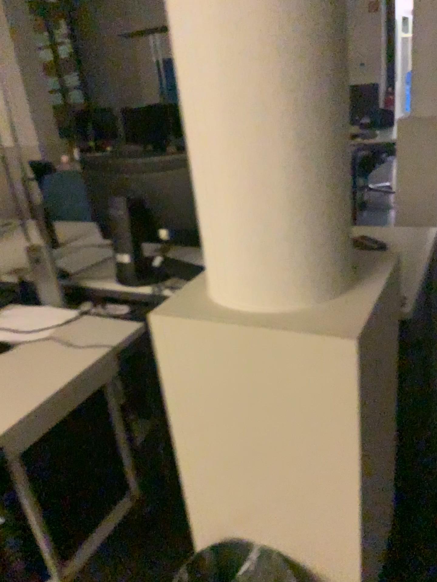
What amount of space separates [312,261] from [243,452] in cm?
49

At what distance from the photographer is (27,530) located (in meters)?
1.31

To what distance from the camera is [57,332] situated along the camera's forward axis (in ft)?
5.30

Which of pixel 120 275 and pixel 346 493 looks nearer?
pixel 346 493

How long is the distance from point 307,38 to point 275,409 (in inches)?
28.6

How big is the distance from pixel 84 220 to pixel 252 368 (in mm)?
2122

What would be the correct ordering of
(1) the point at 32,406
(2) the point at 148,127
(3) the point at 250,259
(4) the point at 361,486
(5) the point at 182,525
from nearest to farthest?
1. (3) the point at 250,259
2. (4) the point at 361,486
3. (1) the point at 32,406
4. (5) the point at 182,525
5. (2) the point at 148,127

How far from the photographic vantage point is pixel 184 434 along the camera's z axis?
1218mm

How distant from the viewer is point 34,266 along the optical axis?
2277 millimetres

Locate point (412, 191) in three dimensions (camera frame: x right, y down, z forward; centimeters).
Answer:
(148, -72, 374)

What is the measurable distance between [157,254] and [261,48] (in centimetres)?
115

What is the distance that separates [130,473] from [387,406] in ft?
2.83

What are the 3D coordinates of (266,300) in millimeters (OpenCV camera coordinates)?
(103, 33, 1039)

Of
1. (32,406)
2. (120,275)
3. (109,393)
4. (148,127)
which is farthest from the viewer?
(148,127)

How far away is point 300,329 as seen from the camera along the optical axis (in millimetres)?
963

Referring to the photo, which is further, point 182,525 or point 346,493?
point 182,525

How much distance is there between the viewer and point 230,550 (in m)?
1.29

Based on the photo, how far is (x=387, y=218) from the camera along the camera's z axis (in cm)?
393

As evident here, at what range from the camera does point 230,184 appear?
96 cm

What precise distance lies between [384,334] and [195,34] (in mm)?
782

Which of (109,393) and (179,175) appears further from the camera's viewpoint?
(179,175)

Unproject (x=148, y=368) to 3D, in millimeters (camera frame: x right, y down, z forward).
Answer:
(-291, 350, 2051)

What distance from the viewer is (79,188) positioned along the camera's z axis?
9.38ft
